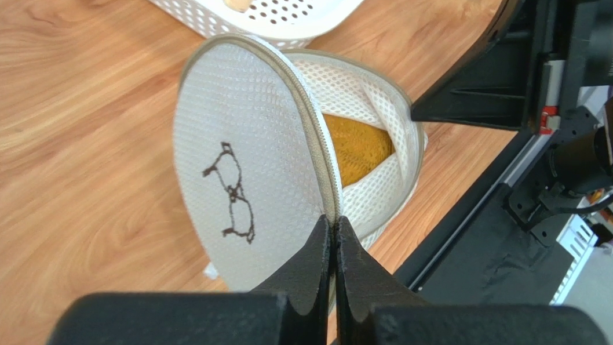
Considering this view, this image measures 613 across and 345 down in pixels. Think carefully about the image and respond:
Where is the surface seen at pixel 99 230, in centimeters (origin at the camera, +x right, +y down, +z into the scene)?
(-15.6, 4.4, 29.5)

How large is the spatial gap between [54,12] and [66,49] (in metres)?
0.036

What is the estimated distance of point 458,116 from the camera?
0.265 m

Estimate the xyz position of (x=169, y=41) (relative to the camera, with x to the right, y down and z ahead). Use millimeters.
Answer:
(-124, -119, 353)

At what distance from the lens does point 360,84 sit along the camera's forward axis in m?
0.286

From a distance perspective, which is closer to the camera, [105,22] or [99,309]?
[99,309]

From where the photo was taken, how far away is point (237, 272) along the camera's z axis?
0.210 metres

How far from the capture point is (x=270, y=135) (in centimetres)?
16.5

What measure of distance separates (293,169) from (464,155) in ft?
0.973

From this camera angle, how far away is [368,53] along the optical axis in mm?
403

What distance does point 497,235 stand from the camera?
375 mm

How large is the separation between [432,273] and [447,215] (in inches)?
2.47

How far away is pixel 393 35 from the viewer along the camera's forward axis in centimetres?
41.9

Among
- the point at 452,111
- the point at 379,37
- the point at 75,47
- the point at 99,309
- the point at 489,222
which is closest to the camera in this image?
the point at 99,309

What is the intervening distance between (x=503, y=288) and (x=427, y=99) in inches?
8.65

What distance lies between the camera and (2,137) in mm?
299

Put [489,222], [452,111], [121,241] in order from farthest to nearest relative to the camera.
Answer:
[489,222]
[121,241]
[452,111]

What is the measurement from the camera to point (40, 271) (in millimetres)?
280

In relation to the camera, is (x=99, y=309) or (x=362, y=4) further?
(x=362, y=4)

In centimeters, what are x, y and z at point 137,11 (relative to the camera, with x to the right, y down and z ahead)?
(-15.2, -14.5, 35.3)

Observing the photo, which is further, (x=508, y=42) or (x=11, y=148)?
(x=11, y=148)

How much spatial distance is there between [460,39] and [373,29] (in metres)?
0.116

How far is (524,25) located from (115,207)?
31.4cm
